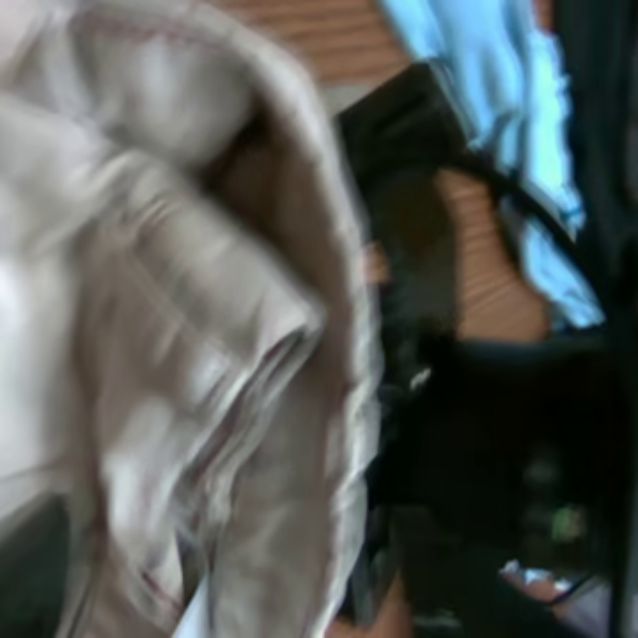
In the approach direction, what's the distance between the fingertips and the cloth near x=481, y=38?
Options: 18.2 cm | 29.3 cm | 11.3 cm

29.3 cm

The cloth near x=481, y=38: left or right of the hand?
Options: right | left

right

